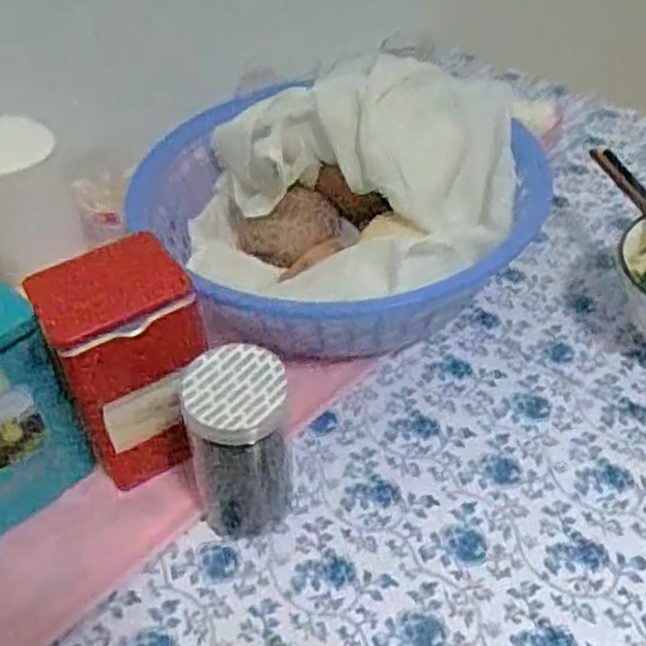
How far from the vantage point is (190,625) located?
0.448 m

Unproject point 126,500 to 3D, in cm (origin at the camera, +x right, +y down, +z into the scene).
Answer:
(-12.7, 11.6, 51.3)

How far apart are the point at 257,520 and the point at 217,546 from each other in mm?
29

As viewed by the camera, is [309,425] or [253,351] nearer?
[253,351]

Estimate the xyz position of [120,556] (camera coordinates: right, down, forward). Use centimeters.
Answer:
(-12.5, 14.4, 48.7)

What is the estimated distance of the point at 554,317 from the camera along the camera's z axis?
611 mm

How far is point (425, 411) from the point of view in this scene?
1.793ft

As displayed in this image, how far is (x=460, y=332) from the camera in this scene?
600 mm

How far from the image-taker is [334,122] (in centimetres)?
61.4

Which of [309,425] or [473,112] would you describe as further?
[473,112]

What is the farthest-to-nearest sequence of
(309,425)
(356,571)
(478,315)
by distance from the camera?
(478,315), (309,425), (356,571)

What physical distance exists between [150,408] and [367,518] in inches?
5.95

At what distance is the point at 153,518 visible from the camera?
50.4 centimetres

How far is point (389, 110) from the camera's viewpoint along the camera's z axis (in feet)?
2.042

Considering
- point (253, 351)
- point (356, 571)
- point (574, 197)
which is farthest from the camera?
point (574, 197)

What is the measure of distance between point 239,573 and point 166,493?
8.0cm

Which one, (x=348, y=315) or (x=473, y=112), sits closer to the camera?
(x=348, y=315)

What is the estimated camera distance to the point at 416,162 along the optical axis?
25.79 inches

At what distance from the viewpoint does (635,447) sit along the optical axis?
516 millimetres

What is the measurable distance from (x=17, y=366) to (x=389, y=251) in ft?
0.798

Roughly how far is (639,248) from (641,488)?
0.185 meters

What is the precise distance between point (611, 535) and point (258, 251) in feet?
1.129

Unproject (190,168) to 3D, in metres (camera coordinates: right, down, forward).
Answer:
(-0.111, -0.129, 0.650)
